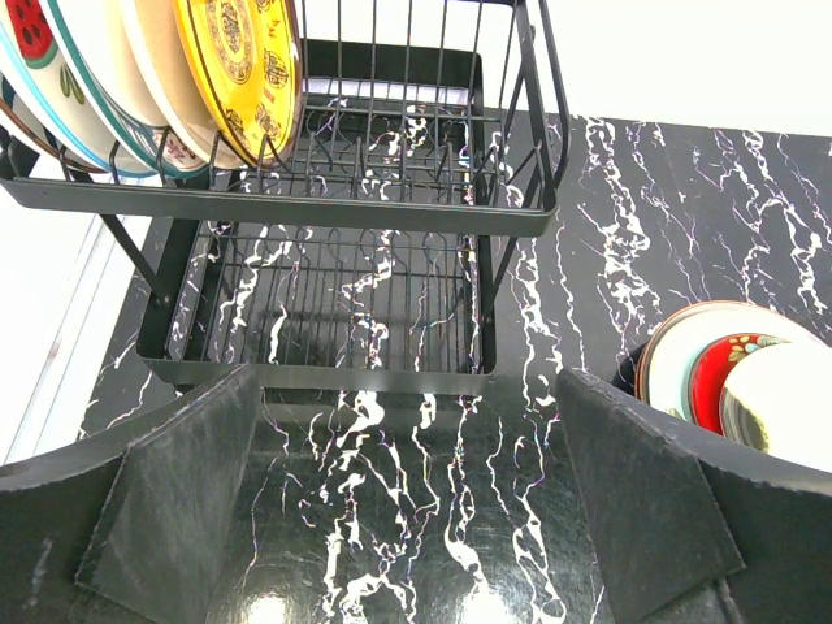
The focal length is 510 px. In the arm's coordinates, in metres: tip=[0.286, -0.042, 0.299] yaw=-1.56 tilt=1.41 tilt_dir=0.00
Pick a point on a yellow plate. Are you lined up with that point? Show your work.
Yellow plate: at (238, 42)
Where the gripper would land, going straight down: (382, 529)
Offset right in the picture ≈ -0.097 m
Offset up in the picture ≈ 0.209 m
Picture right, in the arm's axes = (cos(yaw), sin(yaw)) = (cos(-1.56), sin(-1.56)) = (0.011, -1.000)
Picture up, in the arm's axes = (-sin(yaw), cos(yaw)) = (1.000, 0.011)
Move = offset right · picture right + offset up · picture up = -0.097 · (0.011, -1.000) + 0.209 · (1.000, 0.011) = (0.208, 0.099) m
Goal = tip + move = (0.286, -0.042) + (0.208, 0.099) = (0.494, 0.057) m
Length of the move = √(0.208² + 0.099²) = 0.230 m
Lined up (within 0.02 m)? 0.230 ≥ 0.02, so no
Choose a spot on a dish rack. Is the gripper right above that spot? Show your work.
Dish rack: at (310, 269)
Where the gripper would land, going straight down: (382, 529)
Offset right in the picture ≈ -0.084 m
Offset up in the picture ≈ 0.241 m
Picture right, in the arm's axes = (cos(yaw), sin(yaw)) = (cos(-1.56), sin(-1.56)) = (0.011, -1.000)
Picture up, in the arm's axes = (-sin(yaw), cos(yaw)) = (1.000, 0.011)
Move = offset right · picture right + offset up · picture up = -0.084 · (0.011, -1.000) + 0.241 · (1.000, 0.011) = (0.240, 0.087) m
Goal = tip + move = (0.286, -0.042) + (0.240, 0.087) = (0.526, 0.045) m
Length of the move = √(0.240² + 0.087²) = 0.255 m
Lined up (within 0.02 m)? 0.255 ≥ 0.02, so no
